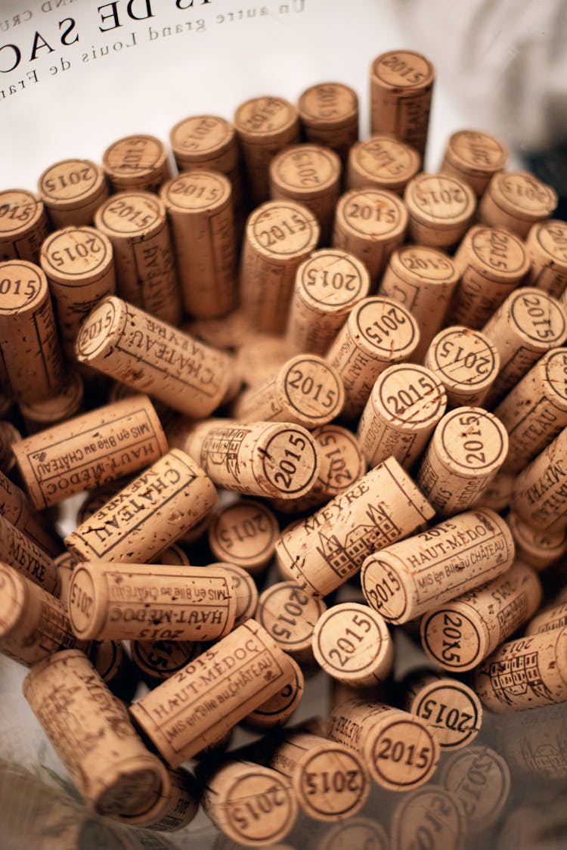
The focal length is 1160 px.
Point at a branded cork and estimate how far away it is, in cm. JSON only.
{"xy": [213, 693], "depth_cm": 32.6}
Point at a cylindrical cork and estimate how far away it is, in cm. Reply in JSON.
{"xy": [94, 737], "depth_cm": 31.1}
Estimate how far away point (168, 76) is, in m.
0.428
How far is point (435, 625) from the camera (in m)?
0.348
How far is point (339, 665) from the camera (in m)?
0.330
